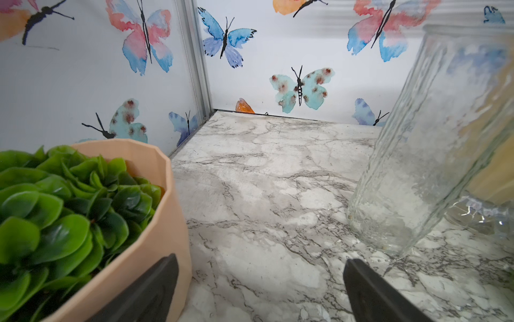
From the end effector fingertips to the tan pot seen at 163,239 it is 5.7 cm.
